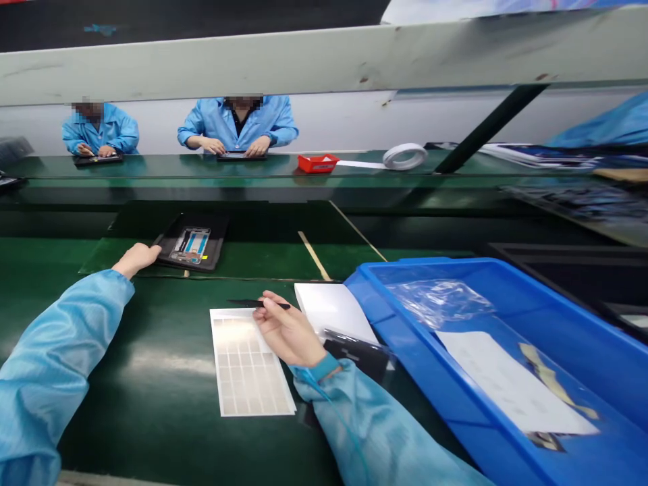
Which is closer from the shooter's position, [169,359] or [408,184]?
[169,359]

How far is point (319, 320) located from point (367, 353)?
3.04 inches

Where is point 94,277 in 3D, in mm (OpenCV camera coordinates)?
(-295, 73, 202)

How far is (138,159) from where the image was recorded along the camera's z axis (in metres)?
0.979

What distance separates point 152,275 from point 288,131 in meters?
1.173

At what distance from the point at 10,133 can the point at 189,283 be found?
7.334 ft

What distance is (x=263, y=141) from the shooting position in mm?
1042

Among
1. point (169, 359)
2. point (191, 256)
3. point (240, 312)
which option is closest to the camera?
point (169, 359)

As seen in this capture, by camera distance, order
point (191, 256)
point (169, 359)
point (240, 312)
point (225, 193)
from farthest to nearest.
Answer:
point (225, 193)
point (191, 256)
point (240, 312)
point (169, 359)

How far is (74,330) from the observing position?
15.3 centimetres

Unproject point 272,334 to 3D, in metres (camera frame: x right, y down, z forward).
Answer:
(-0.072, 0.198, 0.372)

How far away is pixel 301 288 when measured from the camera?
1.635 feet

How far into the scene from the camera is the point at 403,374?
455 mm

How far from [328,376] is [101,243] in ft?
1.849

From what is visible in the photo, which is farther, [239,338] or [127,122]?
[127,122]

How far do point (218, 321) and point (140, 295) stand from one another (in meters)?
0.179

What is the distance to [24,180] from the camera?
441 millimetres

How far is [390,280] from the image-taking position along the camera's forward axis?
57.8 cm

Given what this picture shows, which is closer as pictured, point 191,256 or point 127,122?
point 191,256

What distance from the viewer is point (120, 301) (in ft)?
0.742

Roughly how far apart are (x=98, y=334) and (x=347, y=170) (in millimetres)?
1210

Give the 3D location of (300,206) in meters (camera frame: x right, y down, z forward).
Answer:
(-0.058, -0.150, 0.755)

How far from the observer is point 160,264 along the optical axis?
0.385 meters
